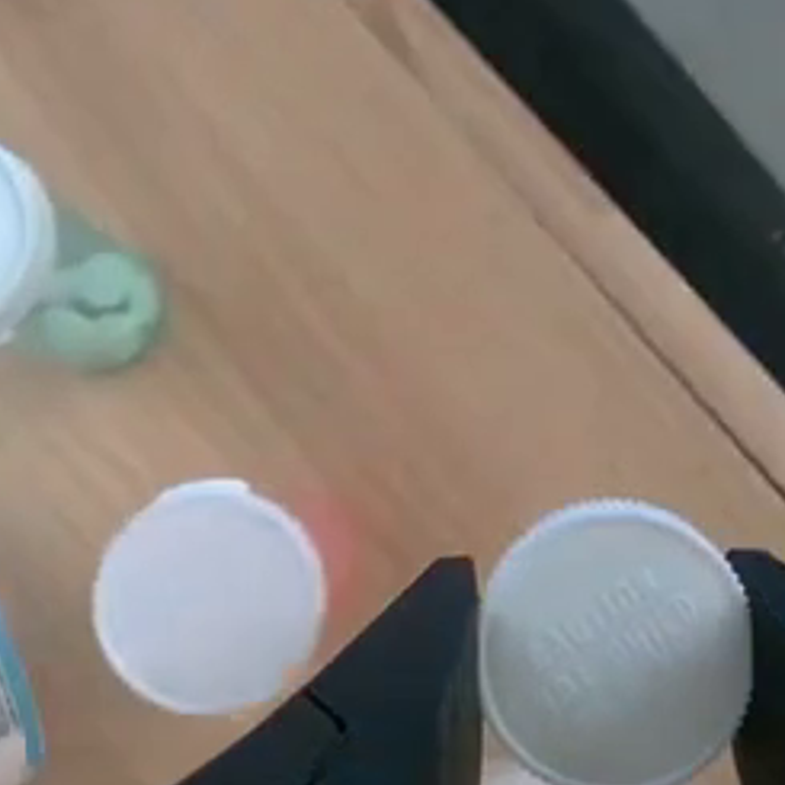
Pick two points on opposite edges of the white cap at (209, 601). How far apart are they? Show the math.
Real size ≈ 2.7 cm
Edge pixels: (128, 683), (294, 517)
Apparent size = √((294 - 128)² + (683 - 517)²) = 235 px
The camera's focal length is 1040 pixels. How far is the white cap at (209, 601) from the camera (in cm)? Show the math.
Depth = focal length · real size / apparent size = 1040 · 2.7 / 235 = 11.9 cm
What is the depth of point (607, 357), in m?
0.18
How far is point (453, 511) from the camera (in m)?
0.18
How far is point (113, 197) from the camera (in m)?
0.18
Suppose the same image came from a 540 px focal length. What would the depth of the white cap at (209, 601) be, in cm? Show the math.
Depth = focal length · real size / apparent size = 540 · 2.7 / 235 = 6.2 cm
